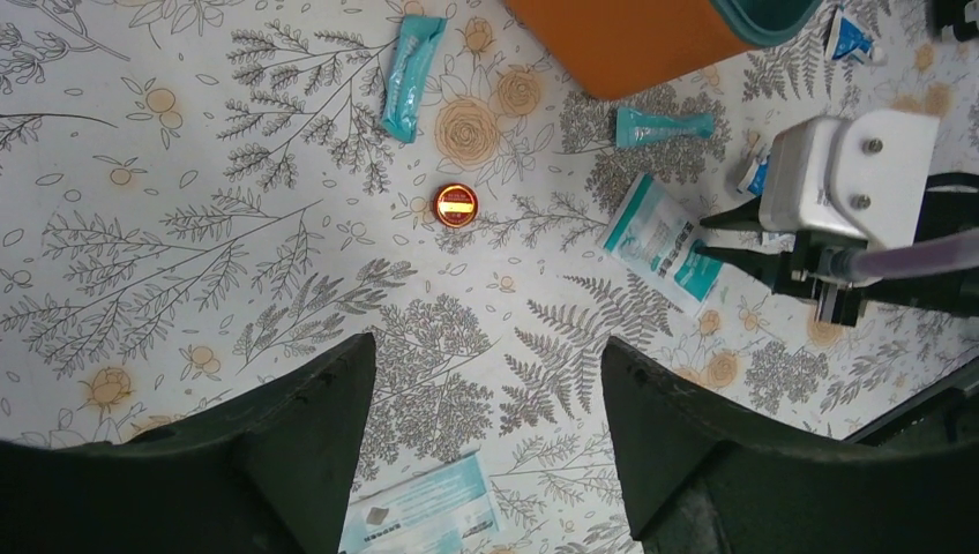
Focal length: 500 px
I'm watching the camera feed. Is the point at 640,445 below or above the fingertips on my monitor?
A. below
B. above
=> A
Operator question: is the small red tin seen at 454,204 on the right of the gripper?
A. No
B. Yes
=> A
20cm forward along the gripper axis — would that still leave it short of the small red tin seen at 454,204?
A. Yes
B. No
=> B
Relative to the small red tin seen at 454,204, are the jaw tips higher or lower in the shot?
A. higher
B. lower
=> B
